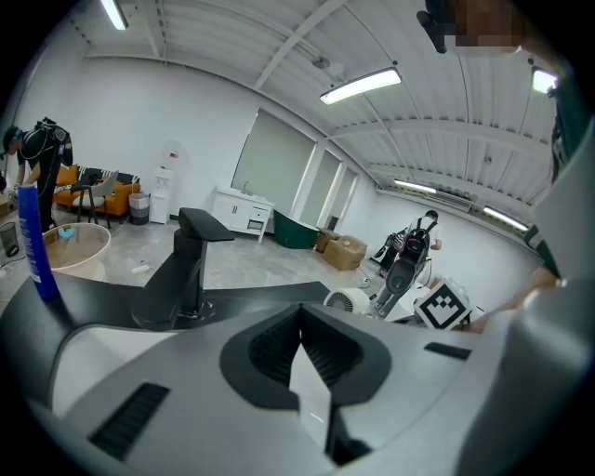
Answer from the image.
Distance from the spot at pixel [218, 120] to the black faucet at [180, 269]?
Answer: 2.88 m
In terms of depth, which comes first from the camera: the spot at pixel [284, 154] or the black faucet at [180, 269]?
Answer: the black faucet at [180, 269]
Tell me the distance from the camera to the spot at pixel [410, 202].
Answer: 3.74 m
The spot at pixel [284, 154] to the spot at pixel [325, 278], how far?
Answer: 2.57 m
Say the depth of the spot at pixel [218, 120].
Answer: 1.76 m
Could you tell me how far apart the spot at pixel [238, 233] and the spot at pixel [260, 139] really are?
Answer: 1.88 m
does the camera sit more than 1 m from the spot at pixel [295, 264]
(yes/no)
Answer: yes
